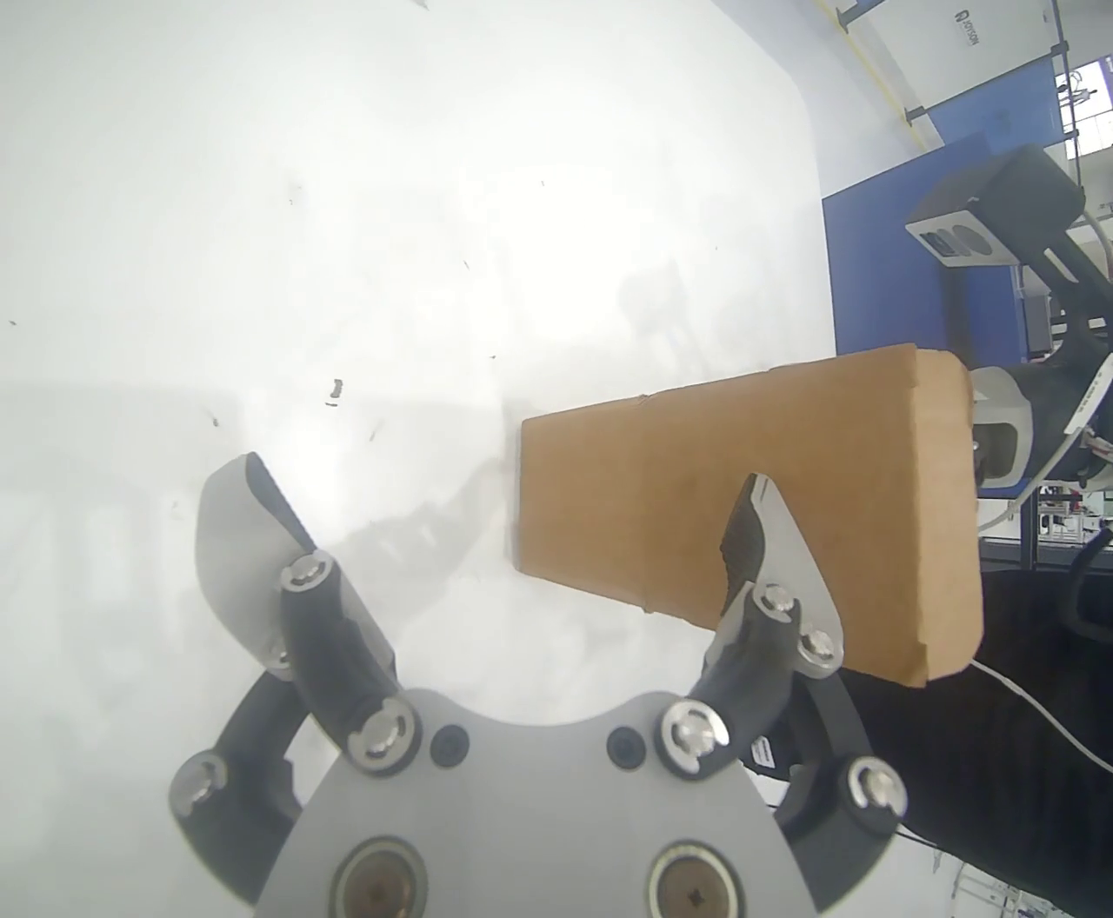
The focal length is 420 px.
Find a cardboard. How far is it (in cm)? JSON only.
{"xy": [628, 495], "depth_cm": 15.4}
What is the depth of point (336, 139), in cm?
17.3
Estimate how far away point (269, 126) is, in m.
0.16
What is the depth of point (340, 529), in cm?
16.9
